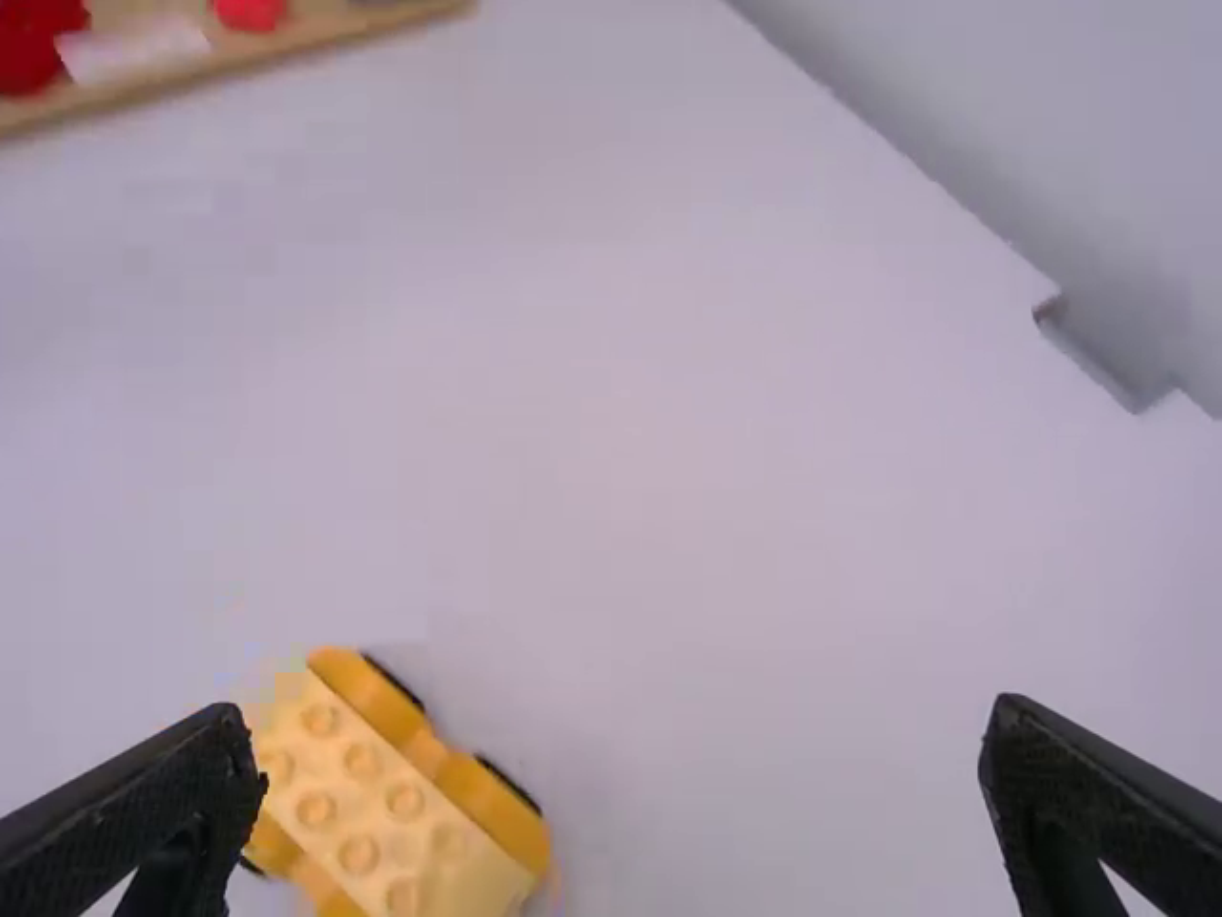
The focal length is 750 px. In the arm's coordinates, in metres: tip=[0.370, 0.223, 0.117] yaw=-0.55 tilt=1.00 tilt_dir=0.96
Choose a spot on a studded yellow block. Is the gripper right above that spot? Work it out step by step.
Studded yellow block: at (388, 822)
Where the gripper would land: (575, 842)
Offset right in the picture ≈ -0.049 m
Offset up in the picture ≈ 0.002 m
Picture right, in the arm's axes = (cos(yaw), sin(yaw)) = (cos(-0.55), sin(-0.55)) = (0.853, -0.523)
Picture up, in the arm's axes = (-sin(yaw), cos(yaw)) = (0.523, 0.853)
Move = offset right × picture right + offset up × picture up = -0.049 × (0.853, -0.523) + 0.002 × (0.523, 0.853) = (-0.041, 0.027) m
New position = tip + move = (0.370, 0.223) + (-0.041, 0.027) = (0.329, 0.250) m
Distance to move = √((-0.041)² + 0.027²) = 0.049 m
Lined up (within 0.02 m)? 0.049 ≥ 0.02, so no
